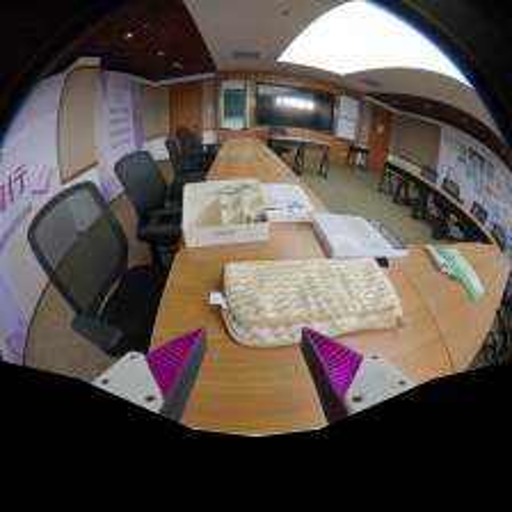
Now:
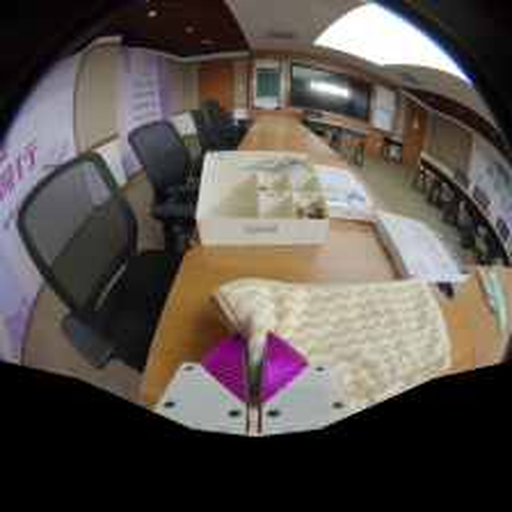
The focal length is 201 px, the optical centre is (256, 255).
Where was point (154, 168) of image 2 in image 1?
[137, 193]
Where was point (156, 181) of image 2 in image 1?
[140, 206]
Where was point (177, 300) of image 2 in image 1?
[173, 279]
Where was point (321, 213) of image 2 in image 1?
[264, 219]
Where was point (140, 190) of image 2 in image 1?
[121, 216]
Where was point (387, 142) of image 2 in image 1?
[352, 151]
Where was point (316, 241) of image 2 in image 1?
[262, 238]
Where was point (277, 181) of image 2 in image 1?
[233, 201]
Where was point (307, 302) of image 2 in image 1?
[252, 268]
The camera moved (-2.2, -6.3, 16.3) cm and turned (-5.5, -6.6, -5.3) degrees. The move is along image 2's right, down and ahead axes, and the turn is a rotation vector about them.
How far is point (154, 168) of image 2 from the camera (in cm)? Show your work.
In image 1: (137, 193)
Lens distortion: too large to triangulate
Depth by eye ≈ 86.9 cm
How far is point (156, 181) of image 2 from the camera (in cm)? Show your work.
In image 1: (140, 206)
Lens distortion: too large to triangulate
Depth by eye ≈ 89.0 cm
